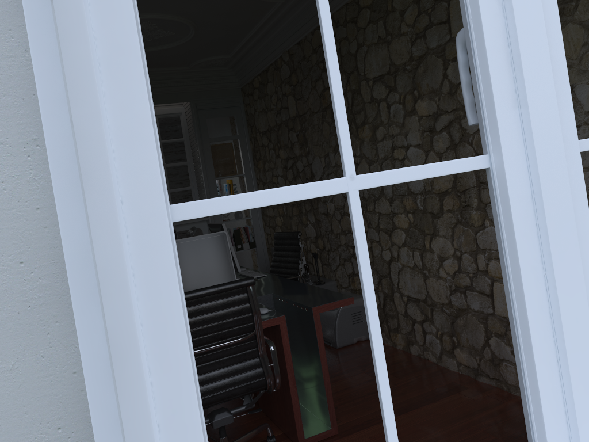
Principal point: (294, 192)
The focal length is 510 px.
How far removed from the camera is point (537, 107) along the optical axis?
2.81 feet

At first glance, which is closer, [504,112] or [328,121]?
[504,112]

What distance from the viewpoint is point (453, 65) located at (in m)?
3.05

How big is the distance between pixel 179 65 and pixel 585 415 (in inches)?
221

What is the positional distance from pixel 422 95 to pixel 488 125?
2598 mm

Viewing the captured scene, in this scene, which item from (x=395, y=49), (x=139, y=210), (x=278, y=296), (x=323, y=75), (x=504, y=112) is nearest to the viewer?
(x=139, y=210)

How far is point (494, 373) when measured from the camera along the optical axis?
10.3ft

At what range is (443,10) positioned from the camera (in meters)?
3.06

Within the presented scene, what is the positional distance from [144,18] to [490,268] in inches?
128

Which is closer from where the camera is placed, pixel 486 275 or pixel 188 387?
pixel 188 387

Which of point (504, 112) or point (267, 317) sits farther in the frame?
point (267, 317)

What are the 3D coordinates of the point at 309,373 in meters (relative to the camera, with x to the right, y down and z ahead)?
(0.09, 1.07, 3.01)

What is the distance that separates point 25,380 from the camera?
2.16 ft

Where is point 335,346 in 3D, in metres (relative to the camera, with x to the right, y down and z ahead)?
(0.34, 1.31, 4.33)

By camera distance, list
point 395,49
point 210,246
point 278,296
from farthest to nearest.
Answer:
point 395,49
point 278,296
point 210,246

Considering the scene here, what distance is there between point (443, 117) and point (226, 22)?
241 cm

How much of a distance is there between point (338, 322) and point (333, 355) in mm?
275

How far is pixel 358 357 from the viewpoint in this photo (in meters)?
4.03

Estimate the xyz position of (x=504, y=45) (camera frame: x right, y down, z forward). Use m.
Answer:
(0.35, -0.25, 0.86)

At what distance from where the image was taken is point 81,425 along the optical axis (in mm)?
682

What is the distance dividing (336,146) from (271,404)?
7.43 feet

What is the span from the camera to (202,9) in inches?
168

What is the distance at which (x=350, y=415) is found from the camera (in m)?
3.07
